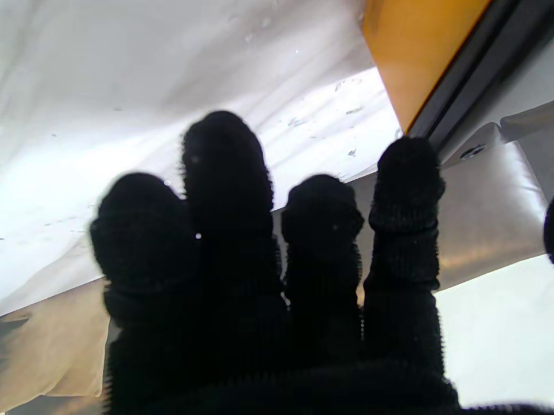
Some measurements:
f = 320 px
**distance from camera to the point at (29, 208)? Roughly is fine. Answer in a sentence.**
I'd estimate 22 centimeters.

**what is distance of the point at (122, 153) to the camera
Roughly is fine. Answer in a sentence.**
The depth is 19 centimeters.

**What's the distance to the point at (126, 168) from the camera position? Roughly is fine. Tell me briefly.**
Maybe 21 centimeters.

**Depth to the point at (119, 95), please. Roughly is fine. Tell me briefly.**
About 15 centimeters from the camera.

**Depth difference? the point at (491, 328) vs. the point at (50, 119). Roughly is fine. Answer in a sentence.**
That's about 22 centimeters.

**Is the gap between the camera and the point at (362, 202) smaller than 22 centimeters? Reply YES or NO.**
NO.

